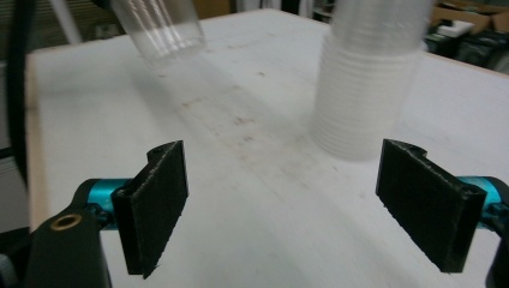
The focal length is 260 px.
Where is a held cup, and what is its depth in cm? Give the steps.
Location: (159, 28)
Edges: (129, 33), (203, 33)
Size in pixels = 203 - 129 = 74 px
Physical size ≈ 5.5 cm
Distance = focal length · physical size / size in pixels = 260 · 5.5 / 74 = 19.3 cm
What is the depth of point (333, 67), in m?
0.188
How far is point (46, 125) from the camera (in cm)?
27.2
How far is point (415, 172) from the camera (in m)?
0.080
